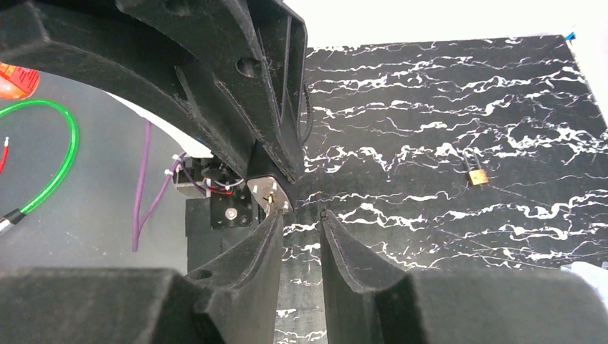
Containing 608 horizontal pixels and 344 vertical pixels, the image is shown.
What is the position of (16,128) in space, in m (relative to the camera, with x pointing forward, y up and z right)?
(0.564, 0.085, -0.528)

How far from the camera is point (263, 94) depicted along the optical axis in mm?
115

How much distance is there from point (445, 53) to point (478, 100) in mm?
127

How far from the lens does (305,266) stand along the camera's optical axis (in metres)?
0.506

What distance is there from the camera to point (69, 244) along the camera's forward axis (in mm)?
504

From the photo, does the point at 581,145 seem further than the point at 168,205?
Yes

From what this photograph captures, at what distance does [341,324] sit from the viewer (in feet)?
0.267

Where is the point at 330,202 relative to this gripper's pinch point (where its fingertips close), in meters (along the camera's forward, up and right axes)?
(0.395, -0.029, 0.048)

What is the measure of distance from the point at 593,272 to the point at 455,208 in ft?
0.707

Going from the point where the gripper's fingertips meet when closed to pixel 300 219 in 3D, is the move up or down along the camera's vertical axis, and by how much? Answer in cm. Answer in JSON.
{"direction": "down", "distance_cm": 5.7}

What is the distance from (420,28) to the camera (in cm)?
66.9

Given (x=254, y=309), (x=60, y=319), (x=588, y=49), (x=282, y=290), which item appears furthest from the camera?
(x=588, y=49)

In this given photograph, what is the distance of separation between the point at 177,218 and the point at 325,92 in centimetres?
36.4

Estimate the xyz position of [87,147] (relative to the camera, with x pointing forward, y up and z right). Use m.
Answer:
(0.560, 0.050, -0.396)

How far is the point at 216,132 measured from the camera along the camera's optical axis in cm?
13.9

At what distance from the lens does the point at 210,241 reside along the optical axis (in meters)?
0.513

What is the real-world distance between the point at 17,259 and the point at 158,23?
2.026 feet

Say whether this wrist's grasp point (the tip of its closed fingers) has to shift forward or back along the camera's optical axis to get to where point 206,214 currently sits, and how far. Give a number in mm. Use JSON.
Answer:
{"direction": "forward", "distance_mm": 378}

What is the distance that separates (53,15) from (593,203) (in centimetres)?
77.1

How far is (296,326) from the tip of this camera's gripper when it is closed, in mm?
390

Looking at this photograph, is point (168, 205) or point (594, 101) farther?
point (594, 101)

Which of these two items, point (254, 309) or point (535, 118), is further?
point (535, 118)

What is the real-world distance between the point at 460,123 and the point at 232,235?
481 mm

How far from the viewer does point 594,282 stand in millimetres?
475

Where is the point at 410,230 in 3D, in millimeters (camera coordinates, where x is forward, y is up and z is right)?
(533, -95, 182)

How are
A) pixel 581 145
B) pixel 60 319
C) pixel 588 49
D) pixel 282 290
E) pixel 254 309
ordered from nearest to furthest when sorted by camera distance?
pixel 60 319
pixel 254 309
pixel 282 290
pixel 581 145
pixel 588 49

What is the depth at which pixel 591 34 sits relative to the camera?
66.4 centimetres
